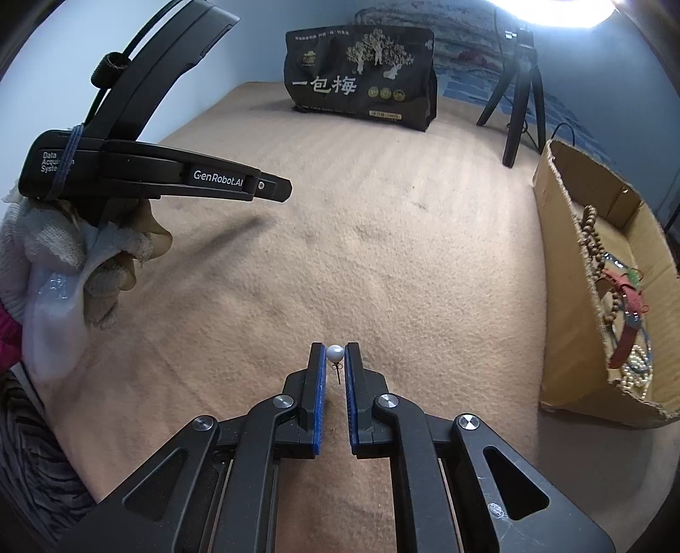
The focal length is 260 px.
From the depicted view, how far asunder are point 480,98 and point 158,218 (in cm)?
71.3

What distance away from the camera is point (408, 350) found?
0.461ft

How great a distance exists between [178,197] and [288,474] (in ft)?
0.957

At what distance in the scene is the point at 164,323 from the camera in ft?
0.539

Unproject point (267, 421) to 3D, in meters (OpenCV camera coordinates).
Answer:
(-0.019, 0.039, 0.064)

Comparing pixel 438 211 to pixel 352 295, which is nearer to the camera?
pixel 352 295

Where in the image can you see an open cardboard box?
[565, 272]

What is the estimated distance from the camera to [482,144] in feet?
0.909

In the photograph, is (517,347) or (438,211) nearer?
(517,347)

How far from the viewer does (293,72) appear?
1.022ft

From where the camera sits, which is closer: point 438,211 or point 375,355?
point 375,355

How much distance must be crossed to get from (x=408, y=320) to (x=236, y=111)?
0.498 meters

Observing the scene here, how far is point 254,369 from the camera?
0.142 m

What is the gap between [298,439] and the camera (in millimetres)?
62

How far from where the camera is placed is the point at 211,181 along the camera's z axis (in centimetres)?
9.5

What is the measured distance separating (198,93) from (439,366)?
661 millimetres

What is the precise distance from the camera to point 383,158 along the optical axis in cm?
25.3

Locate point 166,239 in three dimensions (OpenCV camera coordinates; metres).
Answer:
(-0.095, -0.025, 0.125)
